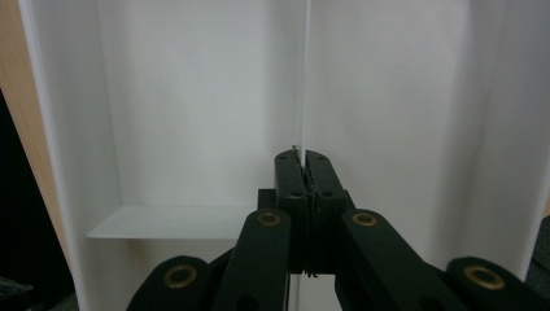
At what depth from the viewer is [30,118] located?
23.2cm

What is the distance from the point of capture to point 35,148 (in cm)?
22.6

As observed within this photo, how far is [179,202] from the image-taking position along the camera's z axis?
194 millimetres

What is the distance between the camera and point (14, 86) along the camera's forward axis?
235 mm
